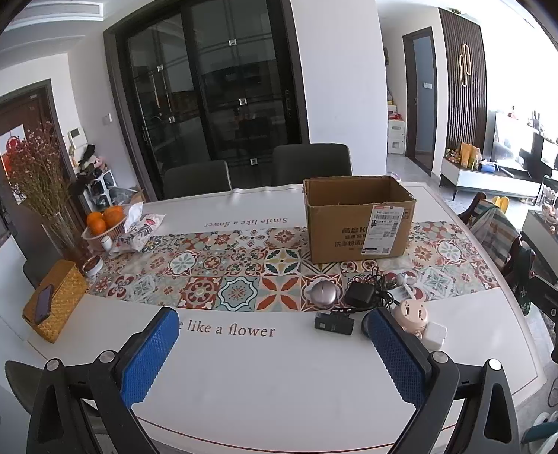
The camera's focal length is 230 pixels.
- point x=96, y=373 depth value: 0.05 metres
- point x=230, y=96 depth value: 1.52 metres
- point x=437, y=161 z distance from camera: 2.32 metres
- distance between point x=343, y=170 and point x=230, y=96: 1.11 metres
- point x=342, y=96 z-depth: 1.36 metres
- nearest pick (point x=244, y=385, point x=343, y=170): point x=244, y=385
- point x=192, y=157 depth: 1.85 metres
